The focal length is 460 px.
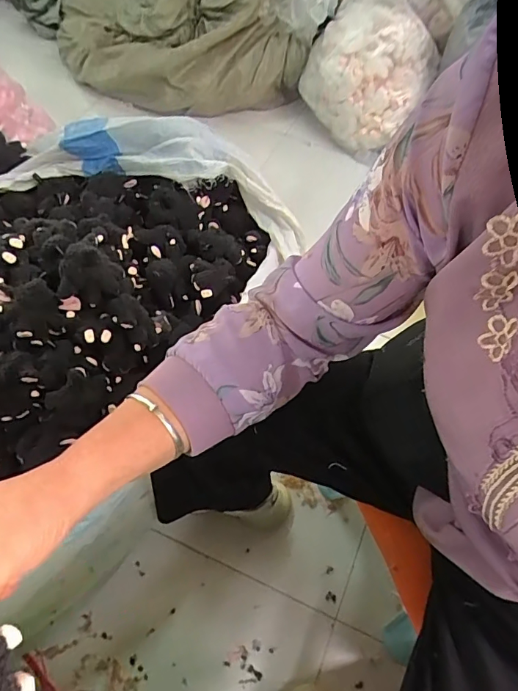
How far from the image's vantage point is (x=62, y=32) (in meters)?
1.536

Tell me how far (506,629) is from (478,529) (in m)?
0.097

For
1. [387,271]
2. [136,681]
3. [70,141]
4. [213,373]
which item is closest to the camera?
[387,271]

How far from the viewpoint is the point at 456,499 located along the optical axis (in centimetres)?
40.8

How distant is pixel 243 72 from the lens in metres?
1.378

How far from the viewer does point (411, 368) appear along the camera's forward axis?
1.457 ft

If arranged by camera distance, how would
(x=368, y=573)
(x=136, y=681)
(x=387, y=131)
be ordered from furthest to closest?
(x=387, y=131) → (x=368, y=573) → (x=136, y=681)

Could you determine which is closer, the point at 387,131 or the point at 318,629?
the point at 318,629

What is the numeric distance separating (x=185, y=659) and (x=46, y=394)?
0.493 meters

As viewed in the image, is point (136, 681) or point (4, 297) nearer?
point (136, 681)

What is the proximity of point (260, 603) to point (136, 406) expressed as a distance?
22.87 inches

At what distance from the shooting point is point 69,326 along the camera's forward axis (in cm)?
84.8

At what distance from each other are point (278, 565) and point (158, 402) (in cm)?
57.9

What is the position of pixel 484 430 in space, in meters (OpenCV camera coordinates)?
(0.156, 0.059, 0.310)

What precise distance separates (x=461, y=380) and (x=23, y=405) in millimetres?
726

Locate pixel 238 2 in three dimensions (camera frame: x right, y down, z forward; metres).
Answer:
(-0.055, -0.923, 1.273)

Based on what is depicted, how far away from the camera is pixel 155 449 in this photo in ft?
1.148

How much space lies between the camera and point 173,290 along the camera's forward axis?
98.4 cm

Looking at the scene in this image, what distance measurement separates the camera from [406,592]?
21.63 inches

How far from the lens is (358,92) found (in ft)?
4.118

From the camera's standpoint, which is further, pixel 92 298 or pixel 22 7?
pixel 22 7

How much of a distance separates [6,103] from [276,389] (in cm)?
107.4

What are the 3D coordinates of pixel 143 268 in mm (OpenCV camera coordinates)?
(-259, -171, 1045)
